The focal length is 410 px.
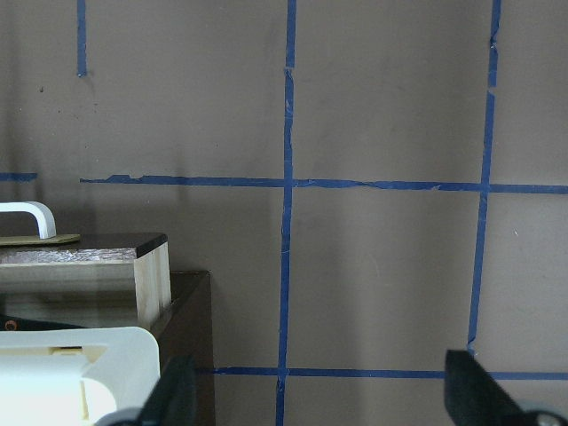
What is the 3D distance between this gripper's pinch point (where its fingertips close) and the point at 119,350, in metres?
0.160

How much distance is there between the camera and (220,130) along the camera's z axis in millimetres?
488

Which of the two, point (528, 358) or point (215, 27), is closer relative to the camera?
point (215, 27)

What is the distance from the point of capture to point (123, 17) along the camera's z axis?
473 millimetres

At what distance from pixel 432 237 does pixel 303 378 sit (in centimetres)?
24.1

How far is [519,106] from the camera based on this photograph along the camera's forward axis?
0.486 m

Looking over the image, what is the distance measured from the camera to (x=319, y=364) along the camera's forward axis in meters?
0.520

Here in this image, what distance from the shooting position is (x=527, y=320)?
20.29 inches

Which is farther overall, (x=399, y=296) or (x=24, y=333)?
(x=399, y=296)

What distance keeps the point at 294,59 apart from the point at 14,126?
1.118 feet

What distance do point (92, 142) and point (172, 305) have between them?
9.37 inches

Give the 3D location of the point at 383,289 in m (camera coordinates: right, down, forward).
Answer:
(0.117, 0.099, 0.510)

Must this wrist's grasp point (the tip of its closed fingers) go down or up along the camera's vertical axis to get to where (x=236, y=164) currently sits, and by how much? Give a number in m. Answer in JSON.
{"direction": "up", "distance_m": 0.115}

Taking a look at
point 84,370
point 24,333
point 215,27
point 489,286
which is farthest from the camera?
point 489,286

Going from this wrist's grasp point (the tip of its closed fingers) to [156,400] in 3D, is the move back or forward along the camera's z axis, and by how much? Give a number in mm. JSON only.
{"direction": "back", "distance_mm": 45}

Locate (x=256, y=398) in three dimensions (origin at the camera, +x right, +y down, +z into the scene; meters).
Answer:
(-0.042, 0.240, 0.524)

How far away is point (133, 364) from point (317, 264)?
282mm

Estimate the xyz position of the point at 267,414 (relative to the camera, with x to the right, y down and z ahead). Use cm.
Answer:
(-2.8, 26.2, 52.7)

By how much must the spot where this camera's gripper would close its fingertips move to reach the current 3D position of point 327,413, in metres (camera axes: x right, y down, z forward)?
(0.039, 0.201, 0.368)

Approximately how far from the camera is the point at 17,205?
38.2 centimetres

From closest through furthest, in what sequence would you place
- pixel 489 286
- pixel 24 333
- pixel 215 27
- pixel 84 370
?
pixel 84 370
pixel 24 333
pixel 215 27
pixel 489 286

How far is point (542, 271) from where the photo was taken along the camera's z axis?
508 millimetres

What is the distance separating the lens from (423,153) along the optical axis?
0.492 meters

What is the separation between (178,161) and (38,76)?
19.0cm

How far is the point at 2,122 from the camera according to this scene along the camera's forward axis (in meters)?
0.484

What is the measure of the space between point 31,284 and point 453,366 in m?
0.368

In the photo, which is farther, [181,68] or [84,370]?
[181,68]
